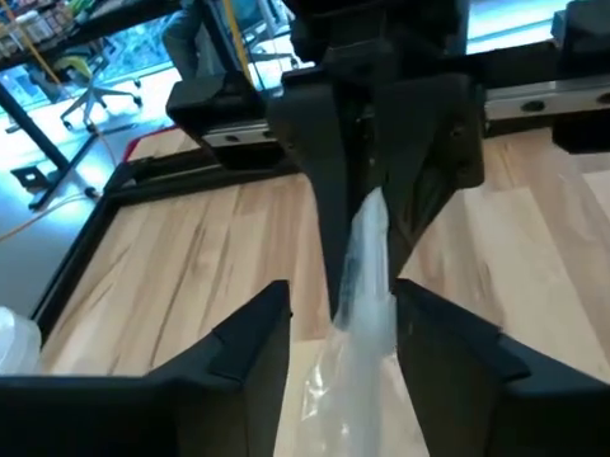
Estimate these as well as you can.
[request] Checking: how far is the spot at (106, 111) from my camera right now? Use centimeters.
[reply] 328.6 cm
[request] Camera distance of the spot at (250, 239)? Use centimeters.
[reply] 45.1 cm
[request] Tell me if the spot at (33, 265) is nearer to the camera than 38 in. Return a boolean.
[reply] false
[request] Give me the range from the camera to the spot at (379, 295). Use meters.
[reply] 0.131 m
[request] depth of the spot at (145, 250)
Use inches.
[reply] 19.4 in
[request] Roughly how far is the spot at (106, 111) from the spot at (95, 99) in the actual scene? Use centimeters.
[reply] 11.1 cm
